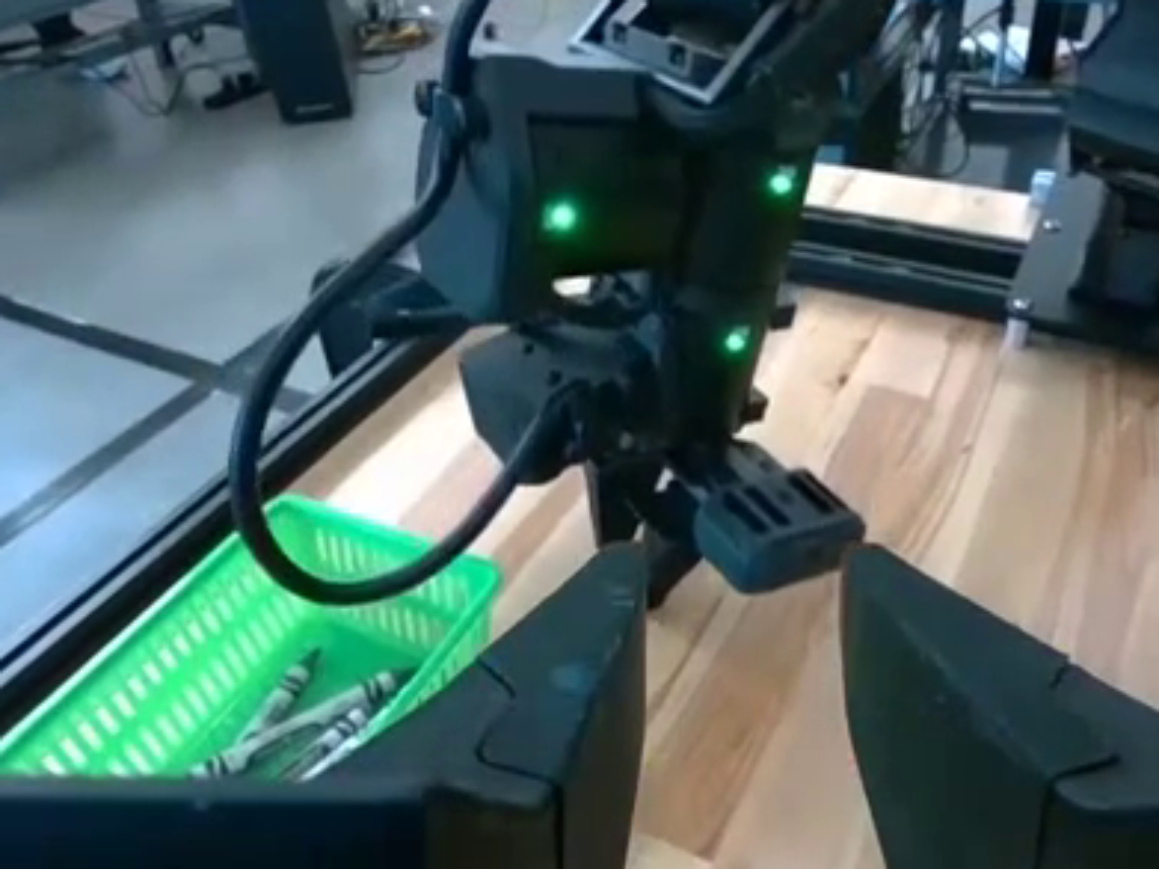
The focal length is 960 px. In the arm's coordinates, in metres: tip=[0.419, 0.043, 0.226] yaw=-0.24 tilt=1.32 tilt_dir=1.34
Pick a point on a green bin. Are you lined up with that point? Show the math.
Green bin: pixel (229, 686)
Where the gripper would land if it went straight down: below the image
Gap right in the image ≈ -0.191 m
Gap up in the image ≈ 0.172 m
Image right, in the arm's axes = (cos(yaw), sin(yaw)) = (cos(-0.24), sin(-0.24)) = (0.971, -0.238)
Image up, in the arm's axes = (-sin(yaw), cos(yaw)) = (0.238, 0.971)
Move = gap right × image right + gap up × image up = -0.191 × (0.971, -0.238) + 0.172 × (0.238, 0.971) = (-0.145, 0.212) m
Goal = tip + move = (0.419, 0.043) + (-0.145, 0.212) = (0.274, 0.255) m
Length of the move = √((-0.145)² + 0.212²) = 0.257 m
Lined up (within 0.02 m)? 0.257 ≥ 0.02, so no
